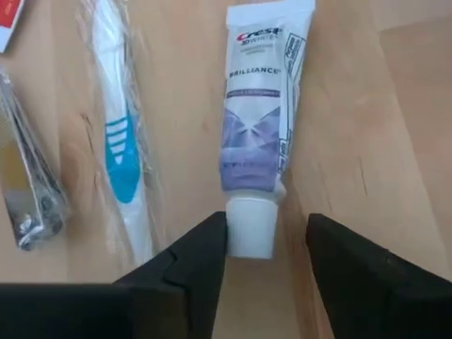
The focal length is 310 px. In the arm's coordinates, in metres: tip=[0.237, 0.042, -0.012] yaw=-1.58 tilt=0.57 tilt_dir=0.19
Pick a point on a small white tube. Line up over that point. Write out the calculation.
Small white tube: pixel (267, 26)
Where the gripper would land: (274, 223)
Error right in the image: about -0.002 m
Error up in the image: about 0.070 m
Image right, in the arm's axes = (cos(yaw), sin(yaw)) = (cos(-1.58), sin(-1.58)) = (-0.009, -1.000)
Image up, in the arm's axes = (-sin(yaw), cos(yaw)) = (1.000, -0.009)
Move = error right * image right + error up * image up = -0.002 * (-0.009, -1.000) + 0.070 * (1.000, -0.009) = (0.070, 0.001) m
New position = tip + move = (0.237, 0.042) + (0.070, 0.001) = (0.307, 0.043) m
Distance to move = sqrt(0.070^2 + 0.001^2) = 0.070 m
Lined up to begin with (within 0.02 m)? 0.070 >= 0.02, so no
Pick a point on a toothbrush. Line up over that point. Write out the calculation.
Toothbrush: pixel (122, 159)
Where the gripper would land: (274, 223)
Error right in the image: about -0.055 m
Error up in the image: about 0.022 m
Image right, in the arm's axes = (cos(yaw), sin(yaw)) = (cos(-1.58), sin(-1.58)) = (-0.009, -1.000)
Image up, in the arm's axes = (-sin(yaw), cos(yaw)) = (1.000, -0.009)
Move = error right * image right + error up * image up = -0.055 * (-0.009, -1.000) + 0.022 * (1.000, -0.009) = (0.022, 0.055) m
New position = tip + move = (0.237, 0.042) + (0.022, 0.055) = (0.259, 0.097) m
Distance to move = sqrt(0.022^2 + 0.055^2) = 0.059 m
Lined up to begin with (within 0.02 m)? 0.059 >= 0.02, so no
